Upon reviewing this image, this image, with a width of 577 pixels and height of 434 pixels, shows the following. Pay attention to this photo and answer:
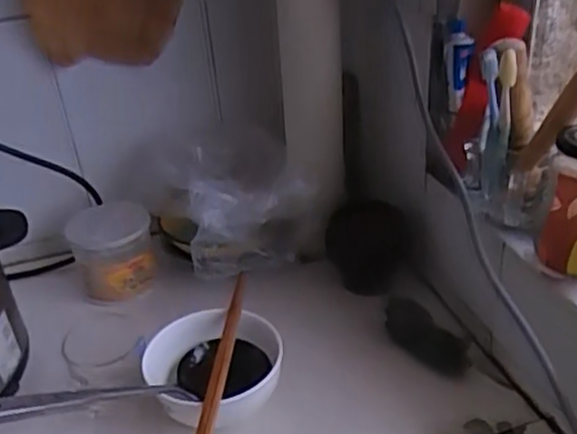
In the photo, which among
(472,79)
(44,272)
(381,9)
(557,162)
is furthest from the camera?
(44,272)

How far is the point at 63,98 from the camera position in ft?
2.797

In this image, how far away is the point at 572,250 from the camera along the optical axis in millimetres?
611

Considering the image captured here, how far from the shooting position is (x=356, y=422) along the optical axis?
0.671 m

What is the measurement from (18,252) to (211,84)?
1.242 ft

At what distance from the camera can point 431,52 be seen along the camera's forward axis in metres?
0.783

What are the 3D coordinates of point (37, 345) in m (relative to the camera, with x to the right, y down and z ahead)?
(-0.293, 0.151, 0.803)

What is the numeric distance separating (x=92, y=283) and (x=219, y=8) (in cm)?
37.5

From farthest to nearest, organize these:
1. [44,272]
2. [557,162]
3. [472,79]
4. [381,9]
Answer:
[44,272]
[381,9]
[472,79]
[557,162]

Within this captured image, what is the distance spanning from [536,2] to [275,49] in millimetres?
355

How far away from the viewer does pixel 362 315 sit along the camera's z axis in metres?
0.790

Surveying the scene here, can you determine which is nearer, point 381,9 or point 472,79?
point 472,79

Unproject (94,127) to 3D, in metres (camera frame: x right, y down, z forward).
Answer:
(-0.247, -0.113, 0.888)

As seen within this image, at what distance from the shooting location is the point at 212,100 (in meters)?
0.911

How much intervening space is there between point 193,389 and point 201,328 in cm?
8.7

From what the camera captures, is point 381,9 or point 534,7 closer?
point 534,7

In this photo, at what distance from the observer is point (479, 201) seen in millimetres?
733

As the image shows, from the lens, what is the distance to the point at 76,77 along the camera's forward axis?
2.797 feet

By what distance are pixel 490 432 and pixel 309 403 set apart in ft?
0.590

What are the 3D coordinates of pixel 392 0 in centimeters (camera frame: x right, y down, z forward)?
(11.9, -24.7, 79.9)

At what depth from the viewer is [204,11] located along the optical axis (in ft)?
2.826

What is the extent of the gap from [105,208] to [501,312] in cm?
51.0
